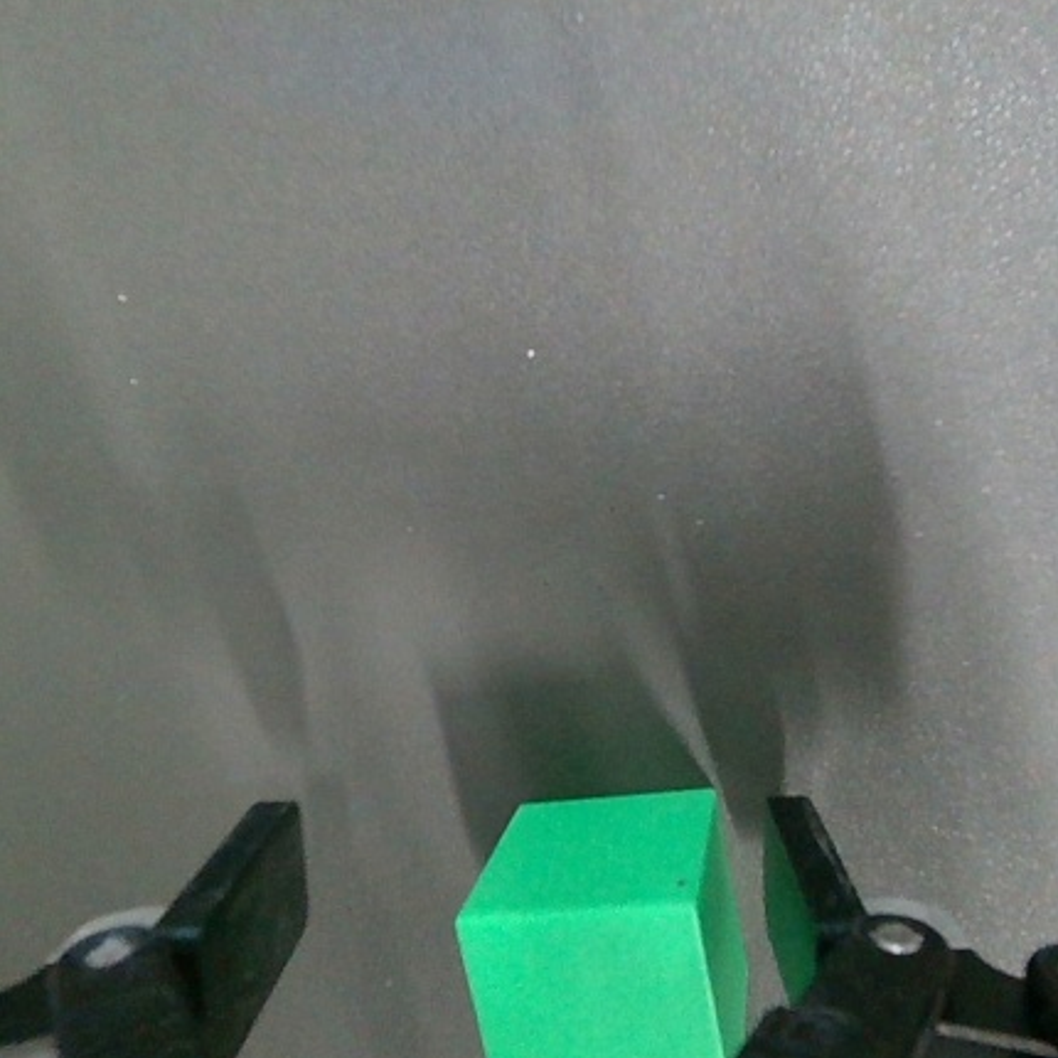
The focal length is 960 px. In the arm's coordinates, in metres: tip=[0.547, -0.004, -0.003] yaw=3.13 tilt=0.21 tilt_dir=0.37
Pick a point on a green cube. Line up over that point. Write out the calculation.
Green cube: at (601, 950)
Where the gripper would land: (535, 875)
Error right in the image ≈ 0.019 m
Error up in the image ≈ 0.013 m, ignoring height (the point only appears below the landing spot because of the viewpoint)
Image right, in the arm's axes = (cos(yaw), sin(yaw)) = (cos(3.13), sin(3.13)) = (-1.000, 0.012)
Image up, in the arm's axes = (-sin(yaw), cos(yaw)) = (-0.012, -1.000)
Move = error right · image right + error up · image up = 0.019 · (-1.000, 0.012) + 0.013 · (-0.012, -1.000) = (-0.019, -0.013) m
New position = tip + move = (0.547, -0.004) + (-0.019, -0.013) = (0.528, -0.017) m
Distance to move = √((-0.019)² + (-0.013)²) = 0.023 m
Lined up to begin with (within 0.02 m)? 0.023 ≥ 0.02, so no
